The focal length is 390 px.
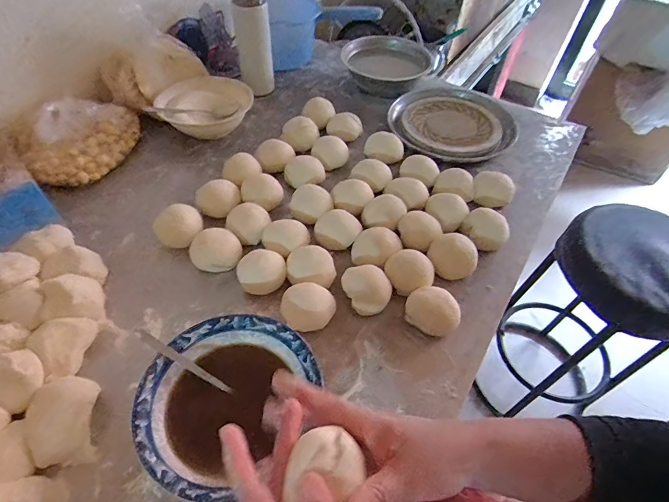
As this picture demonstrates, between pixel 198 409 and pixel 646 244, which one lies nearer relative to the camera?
pixel 198 409

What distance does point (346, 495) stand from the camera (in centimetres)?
22.9

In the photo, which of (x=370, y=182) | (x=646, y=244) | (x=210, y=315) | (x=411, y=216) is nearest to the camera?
(x=210, y=315)

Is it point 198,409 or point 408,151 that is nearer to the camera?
point 198,409

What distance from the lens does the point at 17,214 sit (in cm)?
52.7

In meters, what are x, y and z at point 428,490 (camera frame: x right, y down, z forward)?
(0.062, 0.158, 0.249)

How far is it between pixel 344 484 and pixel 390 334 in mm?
246

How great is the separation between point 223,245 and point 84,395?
0.745ft

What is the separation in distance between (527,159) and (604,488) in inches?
21.40

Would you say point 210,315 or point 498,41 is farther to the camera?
point 498,41

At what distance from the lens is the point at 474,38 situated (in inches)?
50.21

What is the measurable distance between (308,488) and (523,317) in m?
1.39

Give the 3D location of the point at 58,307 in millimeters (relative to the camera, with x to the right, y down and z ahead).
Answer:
(-316, 65, 436)

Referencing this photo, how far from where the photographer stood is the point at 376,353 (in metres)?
0.45

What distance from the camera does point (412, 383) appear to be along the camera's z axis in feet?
1.41

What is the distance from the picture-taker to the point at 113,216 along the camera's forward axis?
0.58m

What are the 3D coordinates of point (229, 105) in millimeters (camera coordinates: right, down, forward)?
(-198, -274, 738)

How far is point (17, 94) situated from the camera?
61.4 cm

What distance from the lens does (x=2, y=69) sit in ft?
1.94

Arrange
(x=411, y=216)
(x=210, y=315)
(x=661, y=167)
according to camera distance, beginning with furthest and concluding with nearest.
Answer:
(x=661, y=167), (x=411, y=216), (x=210, y=315)

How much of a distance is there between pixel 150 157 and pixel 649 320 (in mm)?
961

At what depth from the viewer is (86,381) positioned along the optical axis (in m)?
0.41

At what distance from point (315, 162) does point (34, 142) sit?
0.47m
